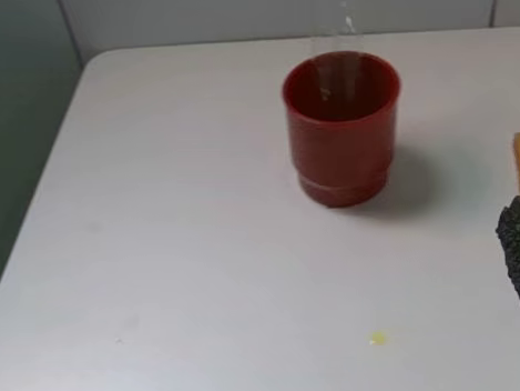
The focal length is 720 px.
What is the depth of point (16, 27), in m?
0.760
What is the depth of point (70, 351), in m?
0.511
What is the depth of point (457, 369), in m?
0.442
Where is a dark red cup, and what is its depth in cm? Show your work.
Pixel: (352, 177)
Endpoints: (341, 52), (341, 206)
Size in pixels = 206 - 52 = 154 px
Real size ≈ 11.3 cm
Depth = focal length * real size / size in pixels = 720 * 11.3 / 154 = 52.8 cm
